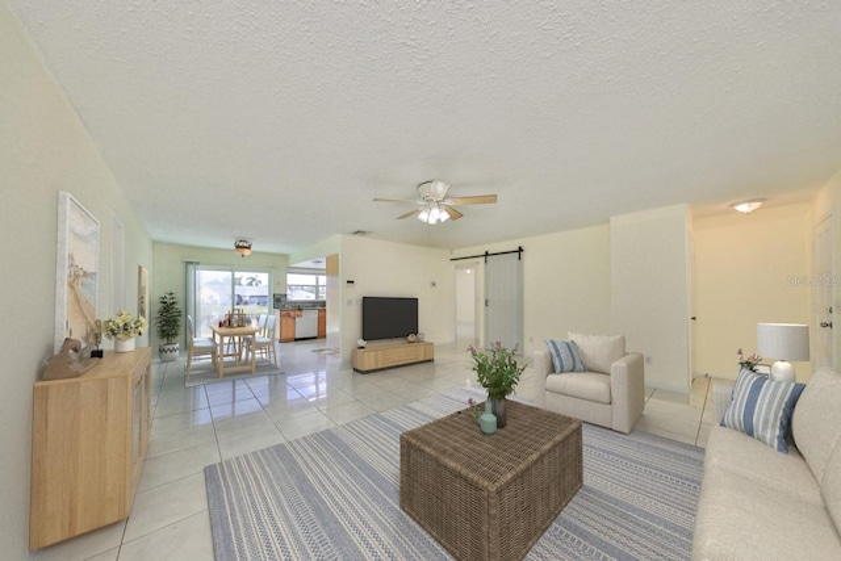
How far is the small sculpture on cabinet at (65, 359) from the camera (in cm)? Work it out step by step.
Opposite edges: (40, 378), (82, 343)
True size ≈ 28.0 cm
Size in pixels = √((82 − 40)² + (378 − 343)²) = 55 px
Focal length ≈ 300 px
Distance from the camera = focal length × true size ÷ size in pixels = 300 × 28.0 ÷ 55 = 152.7 cm
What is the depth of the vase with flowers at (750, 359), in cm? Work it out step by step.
Opposite edges: (737, 359), (761, 359)
True size ≈ 18.6 cm
Size in pixels = 761 − 737 = 24 px
Distance from the camera = focal length × true size ÷ size in pixels = 300 × 18.6 ÷ 24 = 232.5 cm
